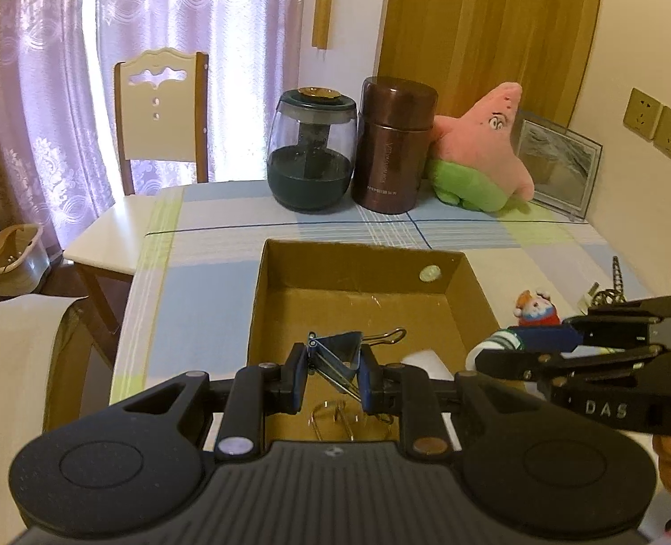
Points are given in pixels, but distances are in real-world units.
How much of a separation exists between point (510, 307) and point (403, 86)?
1.083 ft

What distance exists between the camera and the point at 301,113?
0.38 m

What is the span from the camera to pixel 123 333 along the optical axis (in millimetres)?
284

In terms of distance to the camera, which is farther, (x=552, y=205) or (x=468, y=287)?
(x=552, y=205)

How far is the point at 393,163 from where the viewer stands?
45.0cm

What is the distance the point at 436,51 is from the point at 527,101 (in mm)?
244

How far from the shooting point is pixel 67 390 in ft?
1.76

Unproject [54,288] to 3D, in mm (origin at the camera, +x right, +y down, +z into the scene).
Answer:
(-1373, 81, 1189)

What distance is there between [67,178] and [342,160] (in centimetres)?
138.1

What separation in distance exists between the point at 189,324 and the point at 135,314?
66 millimetres

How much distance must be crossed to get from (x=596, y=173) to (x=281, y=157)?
25.06 inches

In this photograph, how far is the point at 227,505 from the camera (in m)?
0.04

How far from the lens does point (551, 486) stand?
41 millimetres

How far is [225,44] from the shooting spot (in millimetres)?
997

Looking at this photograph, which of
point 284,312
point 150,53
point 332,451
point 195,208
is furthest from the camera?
point 150,53

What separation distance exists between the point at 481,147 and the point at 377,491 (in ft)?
1.70

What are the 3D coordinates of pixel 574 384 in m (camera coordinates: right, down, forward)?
(0.103, 0.048, 0.110)

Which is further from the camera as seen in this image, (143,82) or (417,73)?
(143,82)

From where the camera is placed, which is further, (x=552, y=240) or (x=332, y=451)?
(x=552, y=240)

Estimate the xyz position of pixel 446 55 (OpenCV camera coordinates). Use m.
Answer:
(0.182, -0.355, 0.439)

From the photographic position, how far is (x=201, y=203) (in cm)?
46.1

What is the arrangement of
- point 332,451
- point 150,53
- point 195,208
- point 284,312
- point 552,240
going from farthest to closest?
point 150,53 → point 552,240 → point 195,208 → point 284,312 → point 332,451

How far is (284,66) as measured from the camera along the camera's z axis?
44.09 inches
